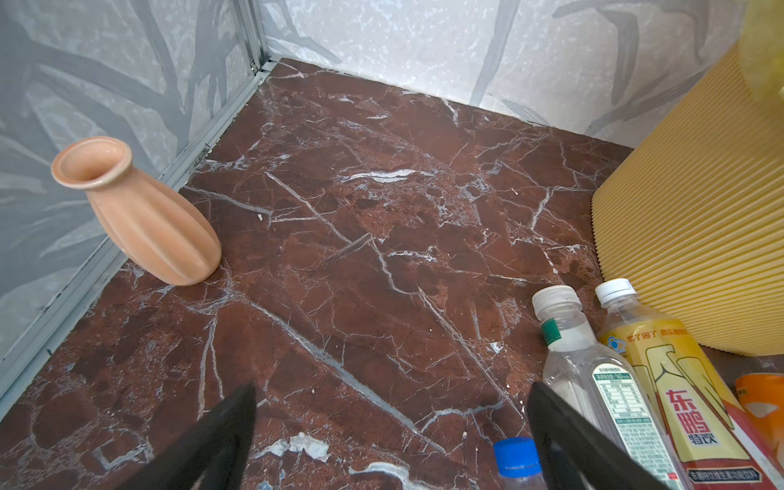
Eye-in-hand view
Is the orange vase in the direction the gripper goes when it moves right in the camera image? no
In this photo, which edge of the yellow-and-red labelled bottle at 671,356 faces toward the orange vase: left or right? left
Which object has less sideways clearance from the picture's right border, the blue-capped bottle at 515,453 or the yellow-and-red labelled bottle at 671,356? the yellow-and-red labelled bottle
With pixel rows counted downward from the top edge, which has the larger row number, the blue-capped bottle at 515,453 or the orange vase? the blue-capped bottle
